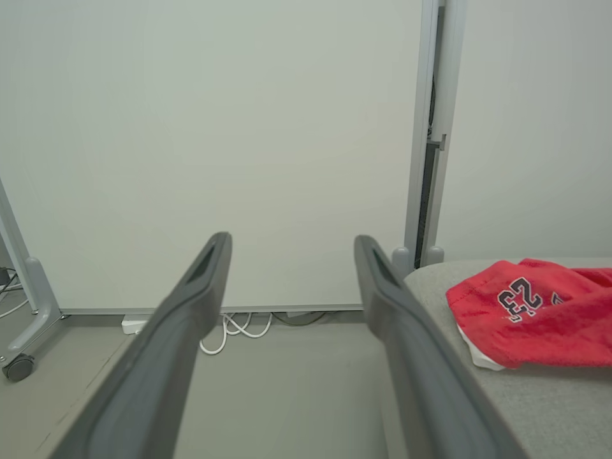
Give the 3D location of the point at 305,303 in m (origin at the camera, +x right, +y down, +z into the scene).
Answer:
(-0.005, 0.194, 0.828)

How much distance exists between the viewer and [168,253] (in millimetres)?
772

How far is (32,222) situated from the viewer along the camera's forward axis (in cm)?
74.4

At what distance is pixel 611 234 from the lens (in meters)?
0.733

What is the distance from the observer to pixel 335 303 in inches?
32.55

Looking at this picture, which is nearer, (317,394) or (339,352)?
(317,394)

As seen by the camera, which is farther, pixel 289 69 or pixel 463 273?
pixel 289 69

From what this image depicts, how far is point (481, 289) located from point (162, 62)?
0.670m

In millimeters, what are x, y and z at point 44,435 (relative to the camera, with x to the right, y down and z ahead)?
(-527, 417, 585)

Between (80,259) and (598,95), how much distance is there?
1.233 m

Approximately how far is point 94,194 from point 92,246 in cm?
14.4

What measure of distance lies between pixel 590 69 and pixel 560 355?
2.076 feet

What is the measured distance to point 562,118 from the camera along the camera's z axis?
0.632 metres

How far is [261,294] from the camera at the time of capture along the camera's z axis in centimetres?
81.8

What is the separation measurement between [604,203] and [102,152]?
113.3 centimetres

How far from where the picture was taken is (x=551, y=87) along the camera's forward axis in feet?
1.996

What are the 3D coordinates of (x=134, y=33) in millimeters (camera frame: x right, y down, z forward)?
(-332, -381, 580)

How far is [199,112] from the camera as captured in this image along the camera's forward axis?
2.097ft

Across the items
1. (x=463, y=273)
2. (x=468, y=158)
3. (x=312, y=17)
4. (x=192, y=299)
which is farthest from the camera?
(x=468, y=158)

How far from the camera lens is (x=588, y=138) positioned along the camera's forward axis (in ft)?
2.118

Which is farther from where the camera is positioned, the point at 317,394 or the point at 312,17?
the point at 317,394

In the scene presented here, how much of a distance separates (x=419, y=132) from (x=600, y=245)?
0.536 meters

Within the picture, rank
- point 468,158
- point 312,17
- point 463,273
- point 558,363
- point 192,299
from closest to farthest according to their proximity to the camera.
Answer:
point 192,299, point 558,363, point 463,273, point 312,17, point 468,158
